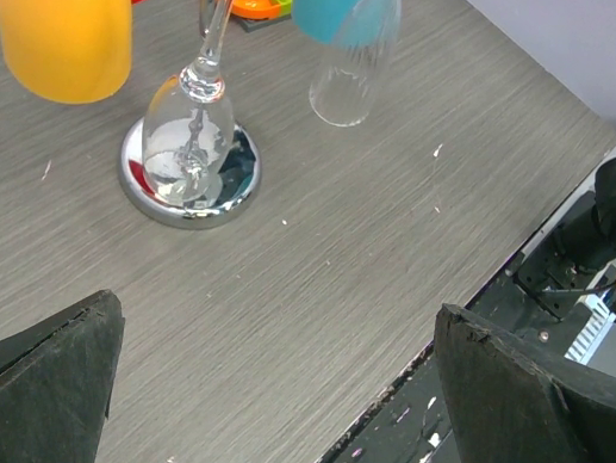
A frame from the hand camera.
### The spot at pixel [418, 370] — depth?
504 millimeters

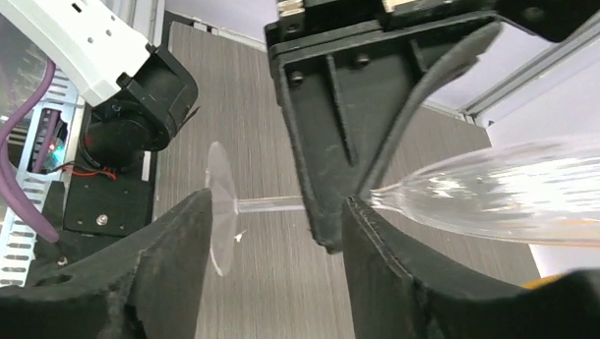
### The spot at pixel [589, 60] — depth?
821 millimeters

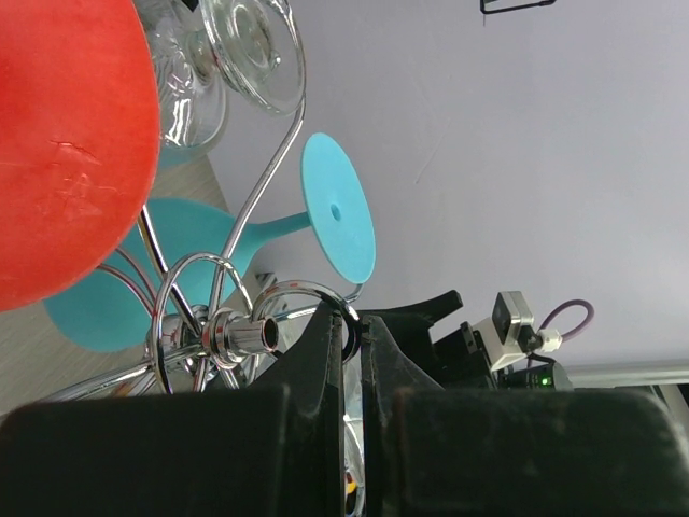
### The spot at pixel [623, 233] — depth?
714 millimeters

